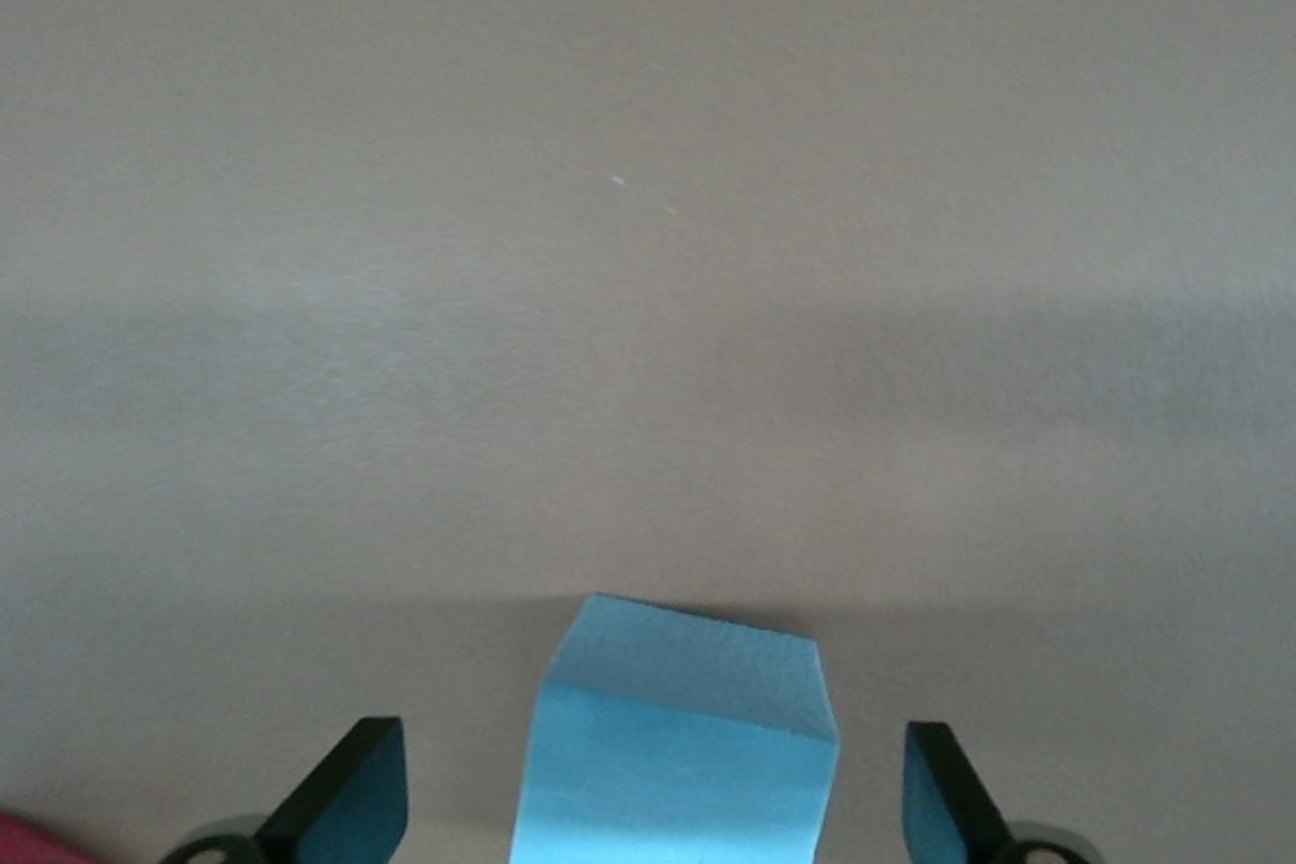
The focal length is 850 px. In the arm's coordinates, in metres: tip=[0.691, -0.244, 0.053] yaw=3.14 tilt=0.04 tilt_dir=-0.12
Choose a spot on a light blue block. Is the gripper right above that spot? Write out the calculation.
Light blue block: pixel (684, 736)
Where the gripper would land: (654, 769)
Error right in the picture ≈ 0.006 m
Error up in the picture ≈ 0.007 m
Picture right, in the arm's axes = (cos(yaw), sin(yaw)) = (cos(3.14), sin(3.14)) = (-1.000, 0.002)
Picture up, in the arm's axes = (-sin(yaw), cos(yaw)) = (-0.002, -1.000)
Move = error right · picture right + error up · picture up = 0.006 · (-1.000, 0.002) + 0.007 · (-0.002, -1.000) = (-0.006, -0.007) m
New position = tip + move = (0.691, -0.244) + (-0.006, -0.007) = (0.685, -0.251) m
Distance to move = √((-0.006)² + (-0.007)²) = 0.009 m
Lined up (within 0.02 m)? 0.009 < 0.02, so yes
